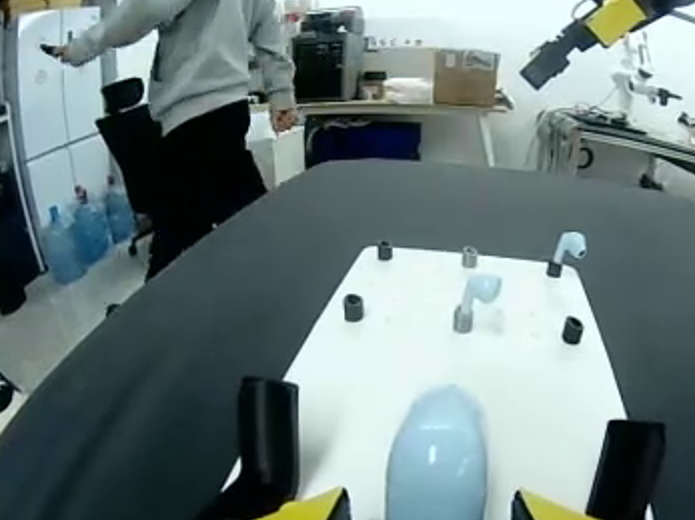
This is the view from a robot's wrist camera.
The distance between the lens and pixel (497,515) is 11.6cm.
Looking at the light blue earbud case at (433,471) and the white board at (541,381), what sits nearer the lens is the light blue earbud case.
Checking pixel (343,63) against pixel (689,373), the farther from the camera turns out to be pixel (343,63).
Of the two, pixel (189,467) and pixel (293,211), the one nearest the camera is pixel (189,467).
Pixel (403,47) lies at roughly 271.8cm from the camera.
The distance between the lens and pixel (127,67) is 289.0cm.
